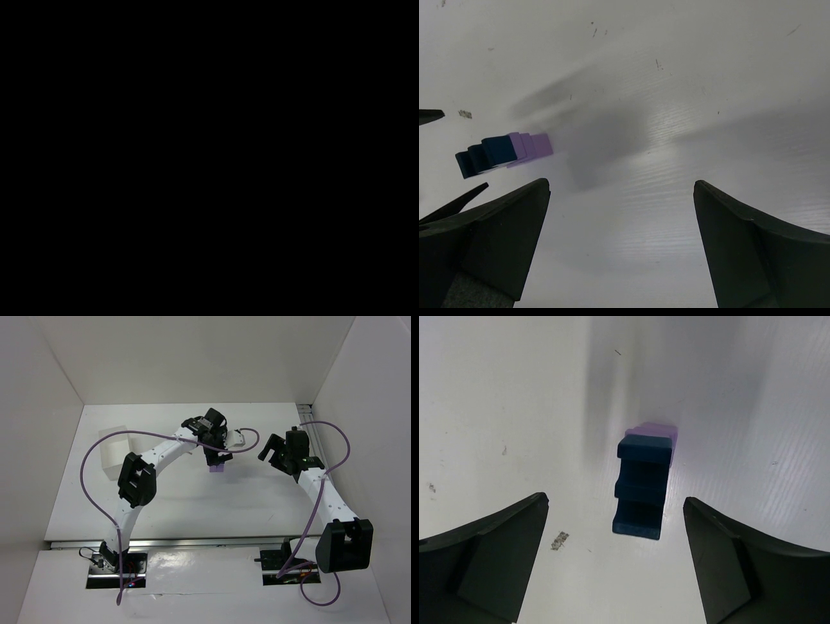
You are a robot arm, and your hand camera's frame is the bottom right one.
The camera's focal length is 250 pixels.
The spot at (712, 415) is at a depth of 21.0cm.
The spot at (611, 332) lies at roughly 20.5cm from the camera.
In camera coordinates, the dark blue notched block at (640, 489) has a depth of 14.7cm.
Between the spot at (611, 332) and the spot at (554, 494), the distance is 16.3cm.
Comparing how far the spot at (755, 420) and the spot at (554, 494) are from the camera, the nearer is the spot at (755, 420).
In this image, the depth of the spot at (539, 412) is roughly 24.0cm.
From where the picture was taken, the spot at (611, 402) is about 22.3cm away.
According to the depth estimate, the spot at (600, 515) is 26.3cm from the camera.
